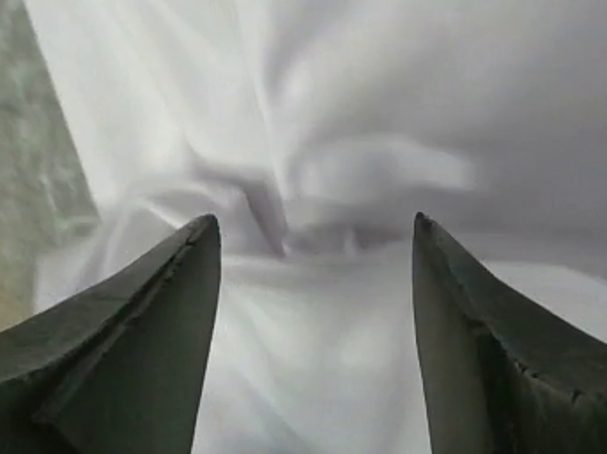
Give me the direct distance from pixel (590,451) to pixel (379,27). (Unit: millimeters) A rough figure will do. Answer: 122
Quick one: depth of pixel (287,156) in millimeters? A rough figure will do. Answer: 189
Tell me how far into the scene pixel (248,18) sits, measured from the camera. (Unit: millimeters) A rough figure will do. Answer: 171
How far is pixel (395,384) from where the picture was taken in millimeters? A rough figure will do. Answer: 216
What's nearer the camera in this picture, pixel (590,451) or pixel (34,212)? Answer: pixel (590,451)
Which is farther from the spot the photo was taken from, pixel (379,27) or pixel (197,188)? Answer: pixel (197,188)
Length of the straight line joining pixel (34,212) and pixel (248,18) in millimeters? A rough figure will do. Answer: 159
